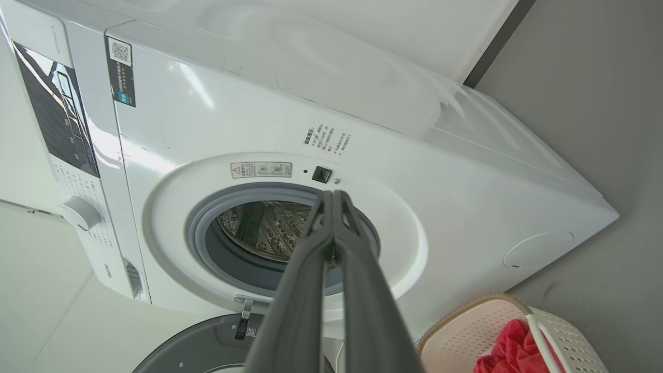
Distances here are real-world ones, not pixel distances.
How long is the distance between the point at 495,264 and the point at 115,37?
0.61 m

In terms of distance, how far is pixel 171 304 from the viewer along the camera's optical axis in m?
0.58

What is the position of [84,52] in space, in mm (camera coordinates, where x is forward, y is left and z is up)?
(235, 238, 126)

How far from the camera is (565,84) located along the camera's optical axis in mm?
538

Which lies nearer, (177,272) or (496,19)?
(177,272)

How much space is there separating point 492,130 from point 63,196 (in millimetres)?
726

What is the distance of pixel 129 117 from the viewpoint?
278 millimetres

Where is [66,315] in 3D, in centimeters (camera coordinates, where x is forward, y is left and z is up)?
(101.5, 112.4, -57.0)

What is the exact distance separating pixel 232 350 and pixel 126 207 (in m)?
0.37

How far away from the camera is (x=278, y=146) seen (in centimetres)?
29.4

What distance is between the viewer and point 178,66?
0.24 m

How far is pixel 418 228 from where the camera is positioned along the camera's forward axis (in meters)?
0.39

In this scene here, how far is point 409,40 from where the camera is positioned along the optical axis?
0.75 metres

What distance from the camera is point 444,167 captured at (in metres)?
0.31

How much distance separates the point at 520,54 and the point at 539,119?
0.23 metres

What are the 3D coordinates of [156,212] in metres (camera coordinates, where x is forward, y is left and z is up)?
(0.393, 0.271, -0.047)

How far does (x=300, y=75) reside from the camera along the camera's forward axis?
0.31 meters

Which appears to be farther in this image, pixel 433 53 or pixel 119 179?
pixel 433 53

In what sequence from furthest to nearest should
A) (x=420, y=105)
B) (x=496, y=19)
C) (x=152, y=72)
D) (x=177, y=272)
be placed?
(x=496, y=19)
(x=177, y=272)
(x=420, y=105)
(x=152, y=72)

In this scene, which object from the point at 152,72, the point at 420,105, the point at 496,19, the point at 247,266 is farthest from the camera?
the point at 496,19

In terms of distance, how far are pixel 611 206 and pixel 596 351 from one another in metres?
0.23

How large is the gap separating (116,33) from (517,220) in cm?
53.6

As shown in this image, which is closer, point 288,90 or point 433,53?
point 288,90
